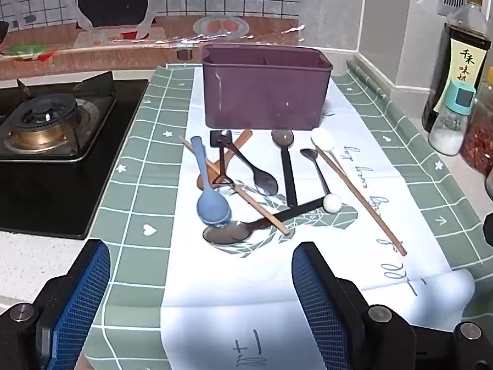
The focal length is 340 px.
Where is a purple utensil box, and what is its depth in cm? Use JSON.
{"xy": [254, 85], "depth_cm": 47.0}
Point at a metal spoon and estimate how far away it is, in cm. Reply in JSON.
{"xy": [263, 179], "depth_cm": 40.8}
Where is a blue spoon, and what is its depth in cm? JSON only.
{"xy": [214, 212], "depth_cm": 36.0}
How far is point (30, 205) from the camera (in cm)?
36.8
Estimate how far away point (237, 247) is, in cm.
32.6
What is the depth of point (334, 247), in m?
0.320
